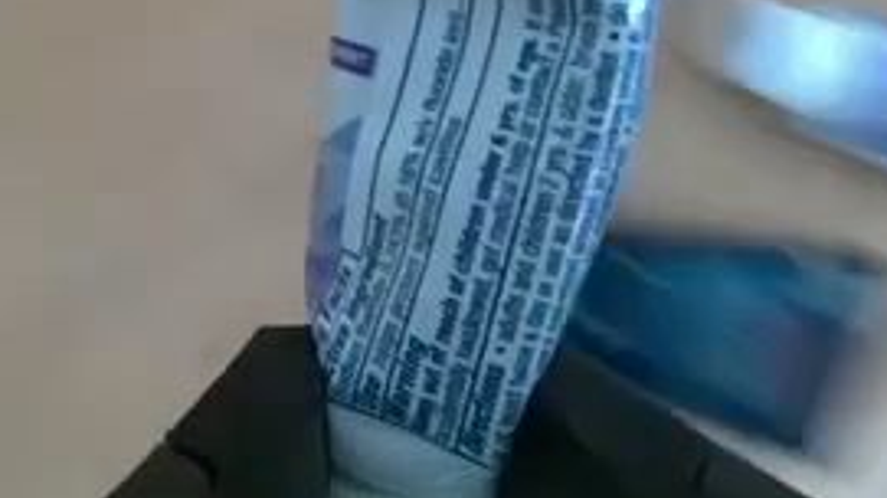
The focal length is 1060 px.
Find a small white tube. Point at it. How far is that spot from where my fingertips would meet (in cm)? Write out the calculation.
Where the fingertips would meet: at (411, 350), depth ≈ 11.0 cm
Small white tube: at (486, 57), depth ≈ 8.1 cm
Ahead = object depth - fingertip depth = 8.1 - 11.0 = -2.9 cm
Right of the fingertips ≈ 0.3 cm
Down from the fingertips ≈ -2.7 cm
Straight-line distance = √(ahead² + right² + down²) = √((-2.9)² + 0.3² + (-2.7)²) = 4.0 cm
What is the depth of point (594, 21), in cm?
7.7
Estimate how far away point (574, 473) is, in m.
0.075
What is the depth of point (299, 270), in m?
0.180
